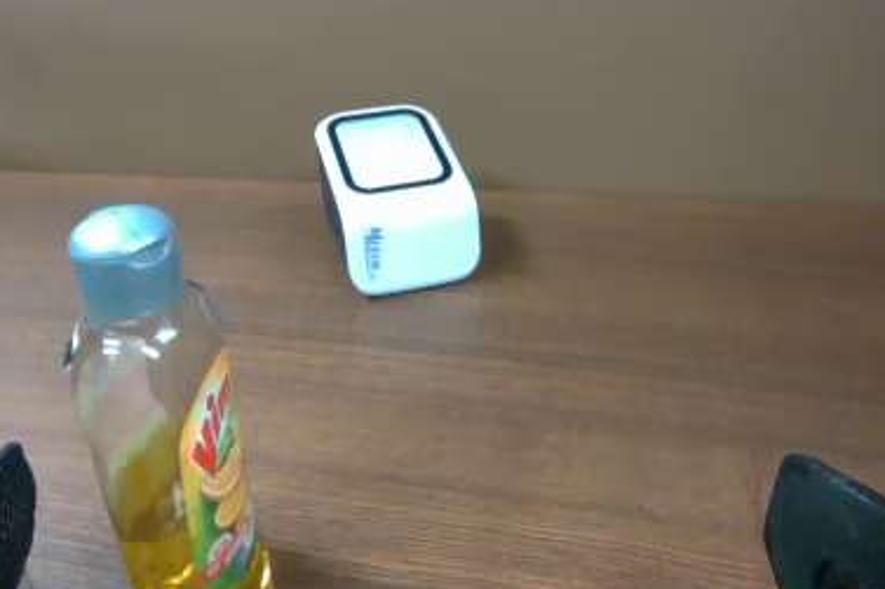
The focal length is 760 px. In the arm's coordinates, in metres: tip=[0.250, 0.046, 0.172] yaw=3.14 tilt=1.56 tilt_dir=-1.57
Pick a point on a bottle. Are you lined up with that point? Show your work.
Bottle: pixel (144, 362)
Going straight down, the gripper lands: below the picture
Gap right in the picture ≈ -0.079 m
Gap up in the picture ≈ 0.114 m
Picture right, in the arm's axes = (cos(yaw), sin(yaw)) = (cos(3.14), sin(3.14)) = (-1.000, 0.002)
Picture up, in the arm's axes = (-sin(yaw), cos(yaw)) = (-0.002, -1.000)
Move = gap right * picture right + gap up * picture up = -0.079 * (-1.000, 0.002) + 0.114 * (-0.002, -1.000) = (0.079, -0.114) m
Goal = tip + move = (0.250, 0.046) + (0.079, -0.114) = (0.329, -0.068) m
Distance to move = sqrt(0.079^2 + (-0.114)^2) = 0.139 m
Lined up (within 0.02 m)? 0.139 >= 0.02, so no
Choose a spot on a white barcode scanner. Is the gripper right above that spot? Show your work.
White barcode scanner: pixel (400, 198)
Going straight down, the gripper lands: below the picture
Gap right in the picture ≈ -0.007 m
Gap up in the picture ≈ 0.369 m
Picture right, in the arm's axes = (cos(yaw), sin(yaw)) = (cos(3.14), sin(3.14)) = (-1.000, 0.002)
Picture up, in the arm's axes = (-sin(yaw), cos(yaw)) = (-0.002, -1.000)
Move = gap right * picture right + gap up * picture up = -0.007 * (-1.000, 0.002) + 0.369 * (-0.002, -1.000) = (0.006, -0.369) m
Goal = tip + move = (0.250, 0.046) + (0.006, -0.369) = (0.256, -0.323) m
Distance to move = sqrt(0.006^2 + (-0.369)^2) = 0.369 m
Lined up (within 0.02 m)? 0.369 >= 0.02, so no
